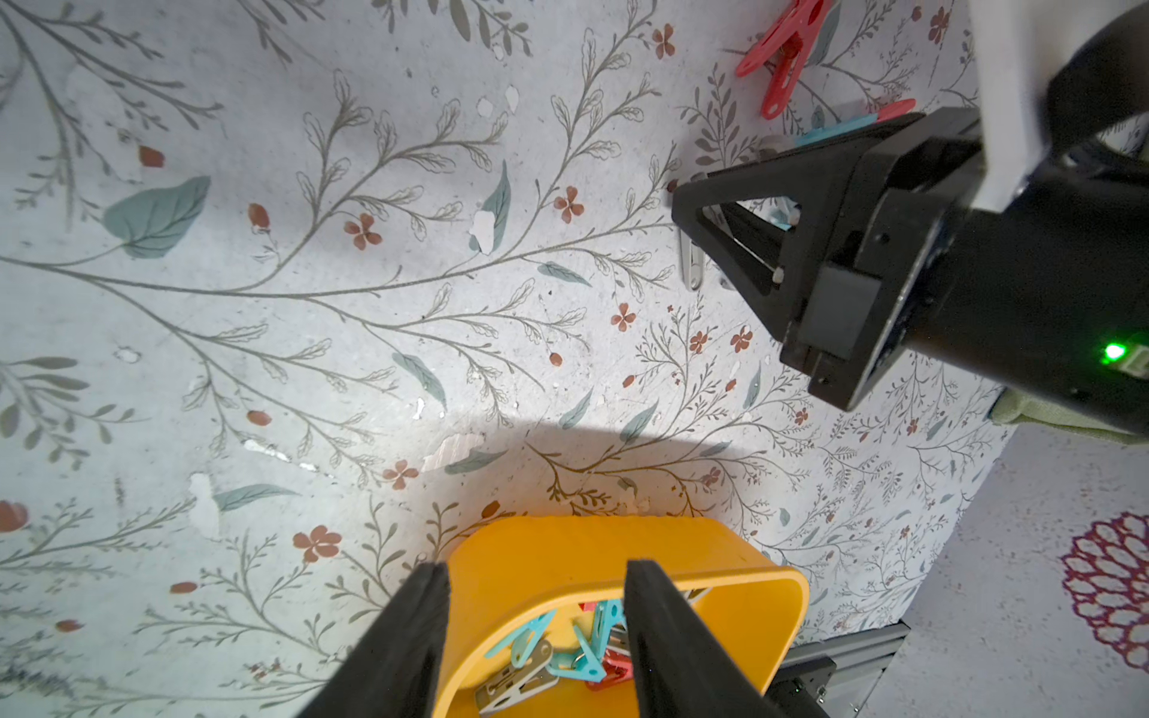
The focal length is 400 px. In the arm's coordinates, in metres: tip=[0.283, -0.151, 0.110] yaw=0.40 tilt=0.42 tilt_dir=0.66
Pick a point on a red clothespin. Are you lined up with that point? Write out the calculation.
Red clothespin: at (792, 38)
Spot straight below the gripper: (457, 392)
Offset right in the image: about 0.169 m
Offset up in the image: about 0.145 m
Image right, in the arm's axes = (cos(yaw), sin(yaw)) = (cos(0.40), sin(0.40)) = (0.921, 0.389)
Image up, in the arm's axes = (-sin(yaw), cos(yaw)) = (-0.389, 0.921)
Move = offset right * image right + offset up * image up = 0.169 * (0.921, 0.389) + 0.145 * (-0.389, 0.921) = (0.099, 0.199) m
New position = tip + move = (0.283, -0.151) + (0.099, 0.199) = (0.382, 0.048) m
Distance to move = sqrt(0.099^2 + 0.199^2) = 0.222 m
Lined up (within 0.02 m)? 0.222 >= 0.02, so no
